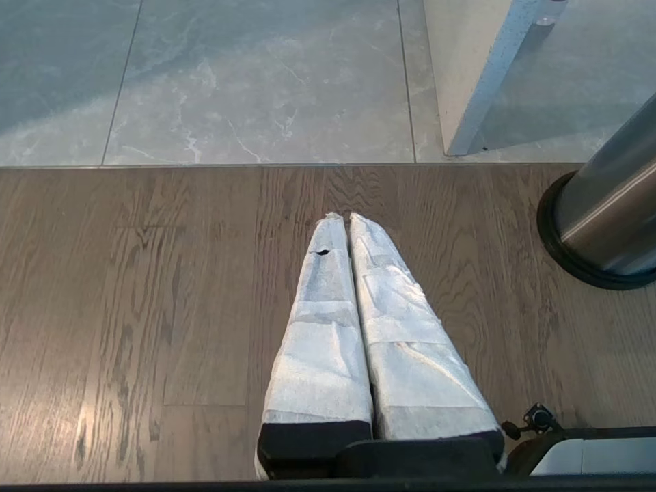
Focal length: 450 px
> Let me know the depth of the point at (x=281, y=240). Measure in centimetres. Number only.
79.0
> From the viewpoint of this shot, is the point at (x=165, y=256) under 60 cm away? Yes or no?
No
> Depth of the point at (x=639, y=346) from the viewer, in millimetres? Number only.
729
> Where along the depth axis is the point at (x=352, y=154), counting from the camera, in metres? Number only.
0.870
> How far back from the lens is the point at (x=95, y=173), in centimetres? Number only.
83.7
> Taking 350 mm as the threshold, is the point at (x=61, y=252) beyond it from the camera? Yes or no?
Yes
